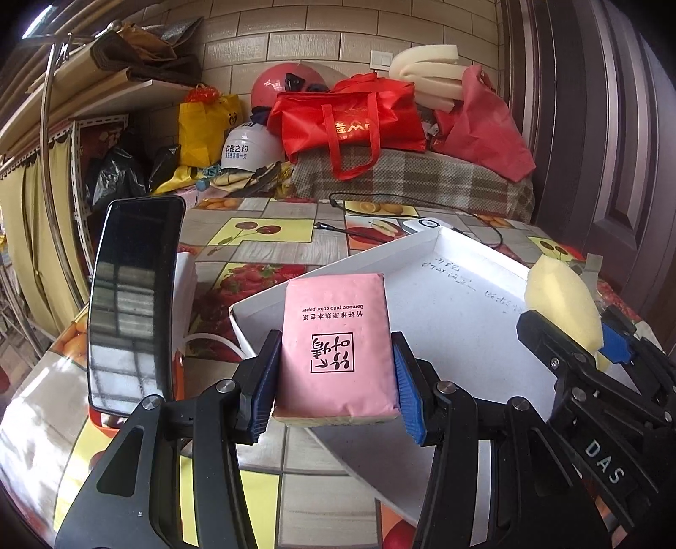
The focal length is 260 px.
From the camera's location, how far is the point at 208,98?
570 mm

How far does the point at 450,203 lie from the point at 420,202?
9.3 centimetres

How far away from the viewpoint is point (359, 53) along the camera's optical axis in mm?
702

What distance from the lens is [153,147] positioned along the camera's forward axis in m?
0.80

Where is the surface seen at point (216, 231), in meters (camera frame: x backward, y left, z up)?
(-0.398, 0.195, 0.076)

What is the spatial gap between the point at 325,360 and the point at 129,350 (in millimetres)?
132

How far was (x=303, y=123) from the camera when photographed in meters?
0.56

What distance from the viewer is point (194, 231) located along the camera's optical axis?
392 millimetres

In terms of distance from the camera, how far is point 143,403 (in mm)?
59

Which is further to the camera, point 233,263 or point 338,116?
point 338,116

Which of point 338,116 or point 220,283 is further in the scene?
point 338,116

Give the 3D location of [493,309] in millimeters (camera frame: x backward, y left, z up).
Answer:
(-251, -177, -37)

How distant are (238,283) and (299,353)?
0.665ft

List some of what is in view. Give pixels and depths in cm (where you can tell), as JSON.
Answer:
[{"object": "counter", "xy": [253, 237], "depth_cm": 38.6}, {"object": "pink tissue pack", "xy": [338, 342], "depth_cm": 10.1}, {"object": "white tray", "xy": [464, 321], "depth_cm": 23.4}, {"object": "black cable", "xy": [422, 199]}, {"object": "dark phone", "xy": [135, 304], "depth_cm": 13.4}]

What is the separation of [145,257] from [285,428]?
0.15m

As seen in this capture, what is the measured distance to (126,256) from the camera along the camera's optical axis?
0.458ft

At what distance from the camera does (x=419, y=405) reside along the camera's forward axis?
69 mm
